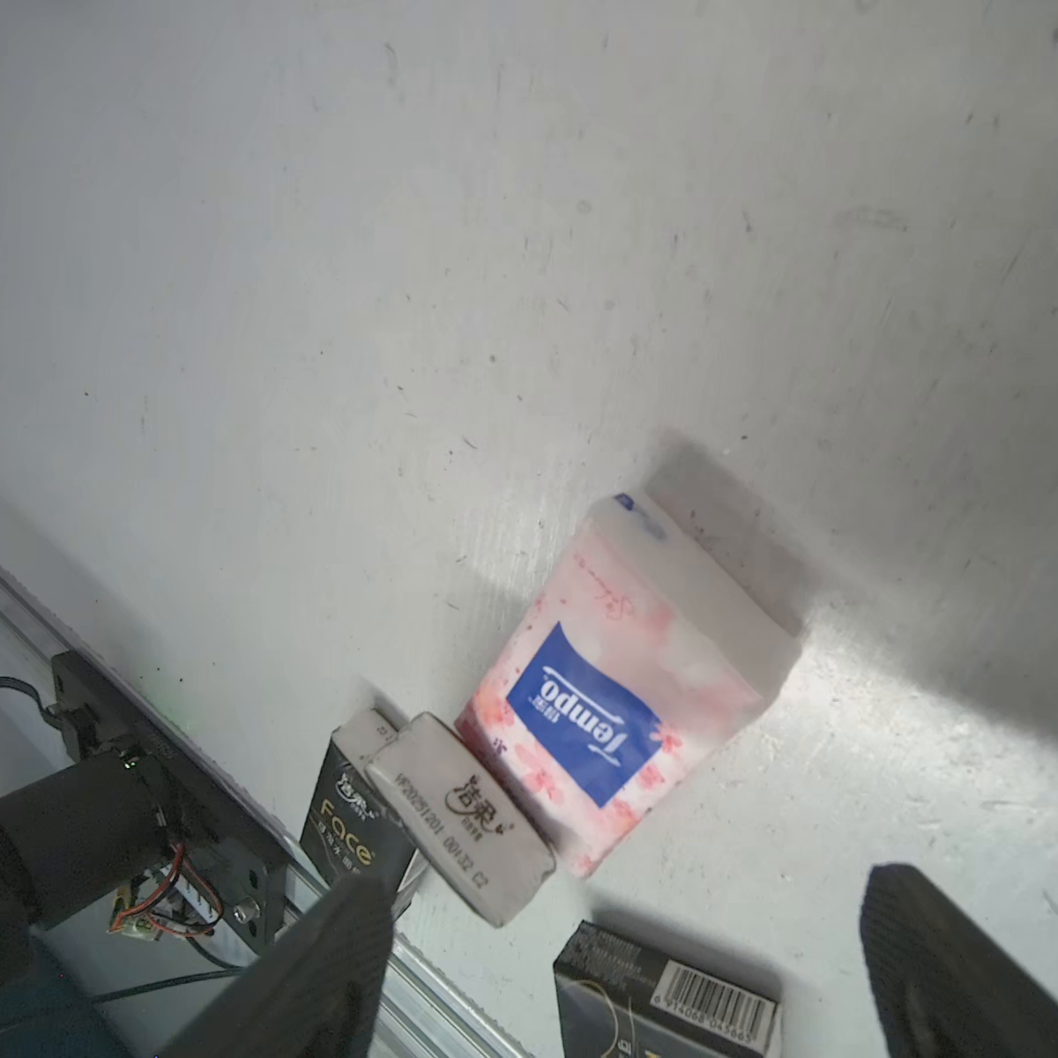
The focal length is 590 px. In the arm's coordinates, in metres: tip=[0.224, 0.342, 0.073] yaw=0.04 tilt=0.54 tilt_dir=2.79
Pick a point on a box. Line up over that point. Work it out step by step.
Box: pixel (641, 1004)
Spot straight below the gripper: (671, 781)
Error right in the picture ≈ -0.009 m
Error up in the picture ≈ -0.074 m
Picture right, in the arm's axes = (cos(yaw), sin(yaw)) = (cos(0.04), sin(0.04)) = (0.999, 0.040)
Picture up, in the arm's axes = (-sin(yaw), cos(yaw)) = (-0.040, 0.999)
Move = error right * picture right + error up * picture up = -0.009 * (0.999, 0.040) + (-0.074) * (-0.040, 0.999) = (-0.006, -0.074) m
New position = tip + move = (0.224, 0.342) + (-0.006, -0.074) = (0.218, 0.268) m
Distance to move = sqrt((-0.006)^2 + (-0.074)^2) = 0.074 m
Already lined up (within 0.02 m)? 0.074 >= 0.02, so no
